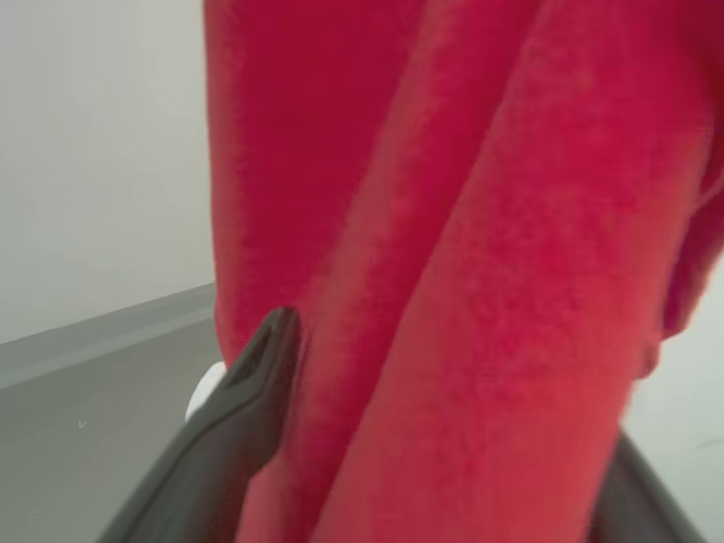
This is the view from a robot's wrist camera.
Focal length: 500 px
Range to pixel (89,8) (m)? The camera is 0.613 meters from pixel (89,8).
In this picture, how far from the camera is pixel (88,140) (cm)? I'd say 69.0 centimeters.
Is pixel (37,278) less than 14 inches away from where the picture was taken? Nope.
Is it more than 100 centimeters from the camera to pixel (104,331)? Nope.
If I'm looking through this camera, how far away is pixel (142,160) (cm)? Roughly 75.6 centimeters from the viewpoint.
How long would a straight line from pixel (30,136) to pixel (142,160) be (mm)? About 148 millimeters, straight-line.
